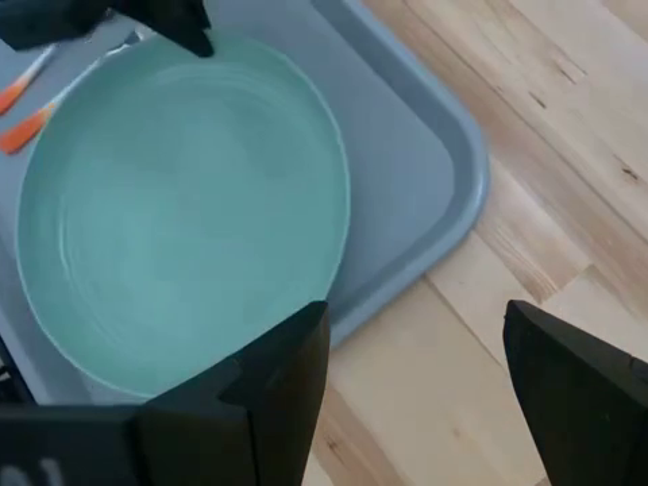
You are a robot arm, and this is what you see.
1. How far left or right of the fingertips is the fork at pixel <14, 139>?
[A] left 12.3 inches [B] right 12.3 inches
[A]
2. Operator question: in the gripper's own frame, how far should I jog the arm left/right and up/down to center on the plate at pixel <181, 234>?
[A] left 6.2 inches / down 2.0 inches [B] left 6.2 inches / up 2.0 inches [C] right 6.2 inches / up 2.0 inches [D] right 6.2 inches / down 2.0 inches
[A]
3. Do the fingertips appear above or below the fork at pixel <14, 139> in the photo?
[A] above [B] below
[B]
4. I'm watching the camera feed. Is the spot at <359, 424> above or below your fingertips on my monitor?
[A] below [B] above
[A]
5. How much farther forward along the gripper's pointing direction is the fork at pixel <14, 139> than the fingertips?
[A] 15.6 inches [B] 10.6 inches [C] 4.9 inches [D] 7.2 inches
[B]
